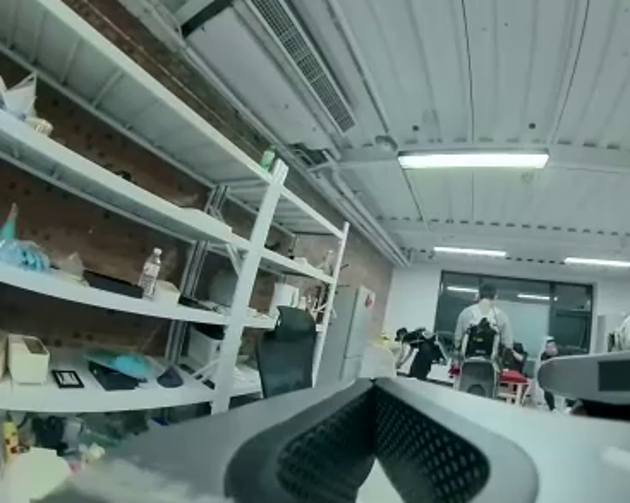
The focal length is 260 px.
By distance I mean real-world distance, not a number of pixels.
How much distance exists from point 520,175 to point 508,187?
257 mm

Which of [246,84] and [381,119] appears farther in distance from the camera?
[381,119]

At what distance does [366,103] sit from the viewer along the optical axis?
6.455ft

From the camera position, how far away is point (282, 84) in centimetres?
162.1

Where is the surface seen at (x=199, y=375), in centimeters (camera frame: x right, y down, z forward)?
(-70.1, 72.8, 144.8)

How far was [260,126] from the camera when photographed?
2.021 m

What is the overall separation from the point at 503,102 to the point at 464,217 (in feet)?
6.846

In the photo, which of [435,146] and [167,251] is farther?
[435,146]

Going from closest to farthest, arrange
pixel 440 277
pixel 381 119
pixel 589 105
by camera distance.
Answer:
pixel 589 105 → pixel 381 119 → pixel 440 277

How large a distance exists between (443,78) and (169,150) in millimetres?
1898

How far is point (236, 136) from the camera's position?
202.6cm

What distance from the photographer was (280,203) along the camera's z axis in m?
1.918

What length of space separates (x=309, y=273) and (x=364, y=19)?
1.797m

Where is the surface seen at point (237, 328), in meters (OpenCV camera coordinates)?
(-0.434, 0.425, 1.417)

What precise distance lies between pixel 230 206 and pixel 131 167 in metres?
0.798

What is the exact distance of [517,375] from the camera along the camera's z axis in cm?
199.9

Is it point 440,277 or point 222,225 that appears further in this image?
point 440,277

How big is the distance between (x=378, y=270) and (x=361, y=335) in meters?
2.089

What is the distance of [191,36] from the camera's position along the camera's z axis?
52.92 inches

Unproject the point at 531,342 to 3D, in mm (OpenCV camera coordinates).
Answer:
(4021, 1803, 3725)

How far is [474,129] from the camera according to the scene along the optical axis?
70.23 inches

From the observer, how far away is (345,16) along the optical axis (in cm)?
127.5

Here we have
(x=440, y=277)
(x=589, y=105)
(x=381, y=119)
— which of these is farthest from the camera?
(x=440, y=277)
